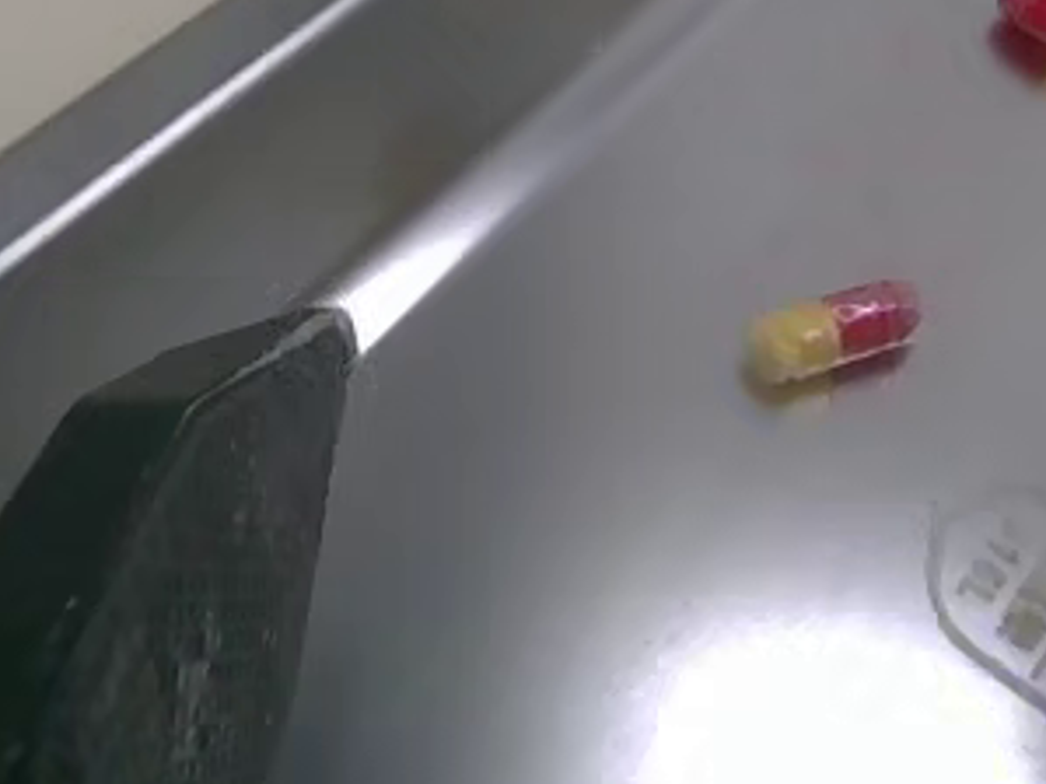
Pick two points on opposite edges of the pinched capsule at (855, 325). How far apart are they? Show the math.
Real size ≈ 1.8 cm
Edge pixels: (750, 357), (918, 307)
Size in pixels = sqrt((918 - 750)^2 + (357 - 307)^2) = 175 px
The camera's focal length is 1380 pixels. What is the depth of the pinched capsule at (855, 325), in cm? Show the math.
Distance = focal length * real size / size in pixels = 1380 * 1.8 / 175 = 14.2 cm
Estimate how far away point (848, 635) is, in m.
0.126
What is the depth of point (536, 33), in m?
0.159
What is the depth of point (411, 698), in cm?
11.9
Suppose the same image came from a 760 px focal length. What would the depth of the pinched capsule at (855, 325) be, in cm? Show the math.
Distance = focal length * real size / size in pixels = 760 * 1.8 / 175 = 7.8 cm
